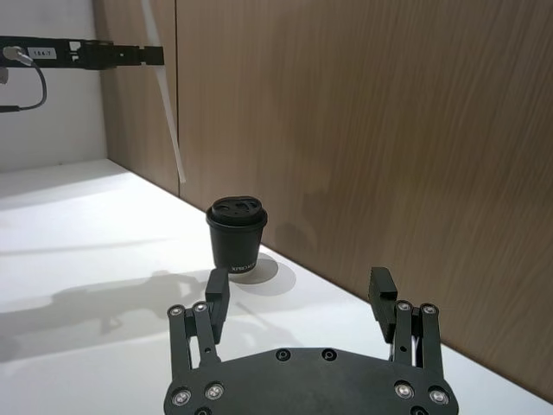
Q: Say the depth of the domed lid located at x=238, y=208.
A: 48.2 cm
B: 23.5 cm
A: A
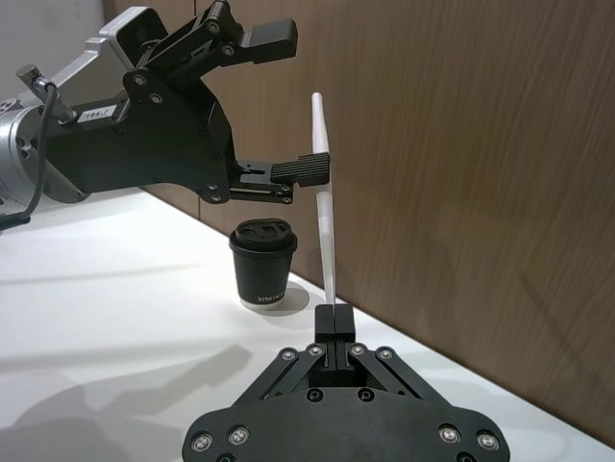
Q: Say the depth of the table located at x=115, y=289.
A: 114.3 cm
B: 52.0 cm
C: 77.1 cm
D: 35.1 cm
A: B
